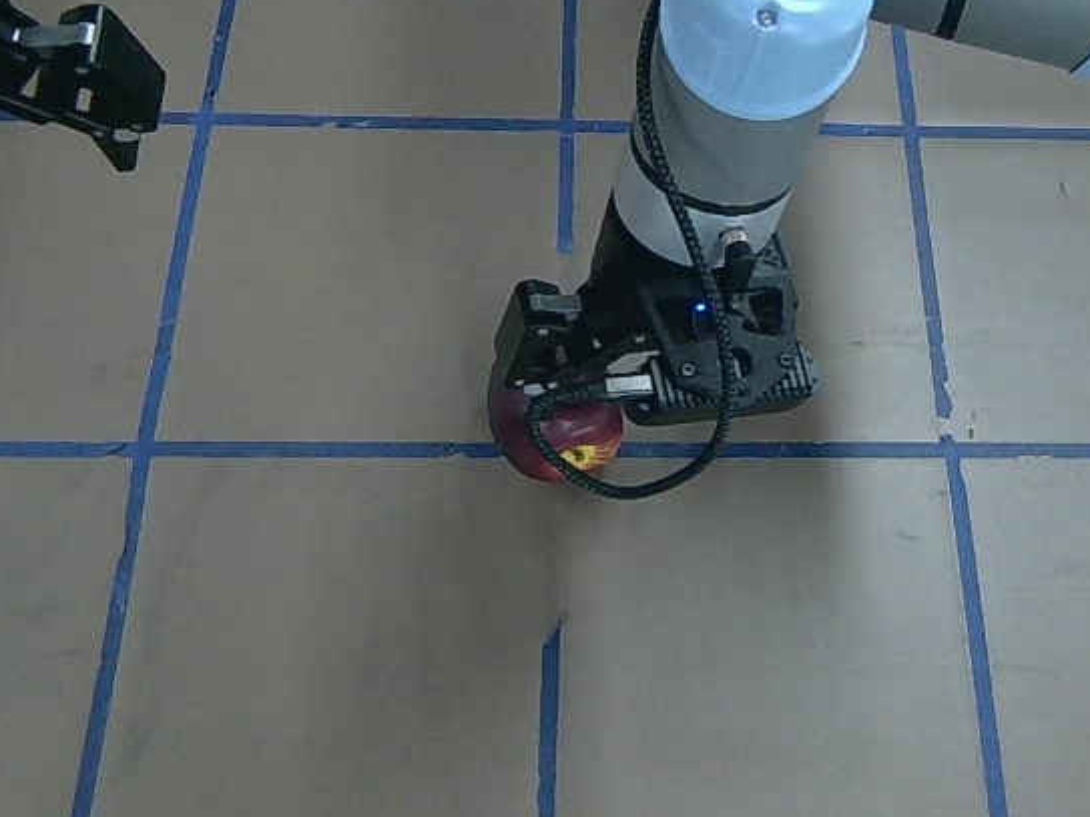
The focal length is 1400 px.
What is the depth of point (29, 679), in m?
0.771
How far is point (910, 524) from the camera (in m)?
0.838
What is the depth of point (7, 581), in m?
0.797
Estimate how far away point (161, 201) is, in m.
0.927
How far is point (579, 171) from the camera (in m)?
0.950
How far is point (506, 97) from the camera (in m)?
0.984
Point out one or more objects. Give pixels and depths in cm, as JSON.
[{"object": "dark red apple", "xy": [581, 436], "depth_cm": 79.5}]
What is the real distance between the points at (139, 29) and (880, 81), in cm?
52.9
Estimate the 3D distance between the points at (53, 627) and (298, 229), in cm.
28.0
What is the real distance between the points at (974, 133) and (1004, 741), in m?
0.412
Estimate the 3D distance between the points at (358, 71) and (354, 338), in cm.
20.7
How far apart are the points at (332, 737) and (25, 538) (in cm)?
21.7
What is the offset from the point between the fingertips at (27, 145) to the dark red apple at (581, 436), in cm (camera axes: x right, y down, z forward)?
24.0, 15.4, 16.1
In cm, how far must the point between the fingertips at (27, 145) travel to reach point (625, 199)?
27.5
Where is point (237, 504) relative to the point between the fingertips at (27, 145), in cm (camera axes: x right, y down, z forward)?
3.5, 19.9, 19.4
